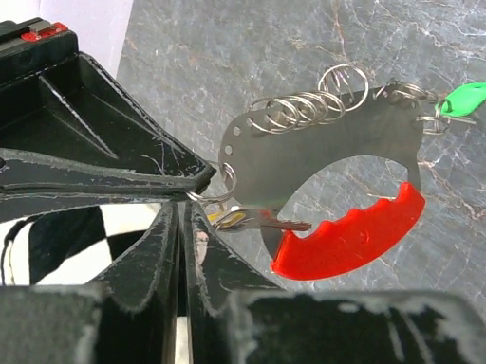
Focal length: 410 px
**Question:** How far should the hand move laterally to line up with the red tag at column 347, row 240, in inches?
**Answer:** Right: 3.2 inches.

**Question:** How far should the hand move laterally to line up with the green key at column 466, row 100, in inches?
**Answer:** Right: 7.8 inches.

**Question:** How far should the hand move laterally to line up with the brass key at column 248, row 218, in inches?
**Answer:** Right: 1.1 inches.

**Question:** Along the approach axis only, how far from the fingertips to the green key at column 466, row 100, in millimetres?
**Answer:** Around 132 millimetres.

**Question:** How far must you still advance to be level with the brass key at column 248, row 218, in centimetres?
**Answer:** Around 1.2 centimetres.

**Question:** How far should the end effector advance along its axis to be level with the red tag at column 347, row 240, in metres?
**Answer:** Around 0.016 metres.

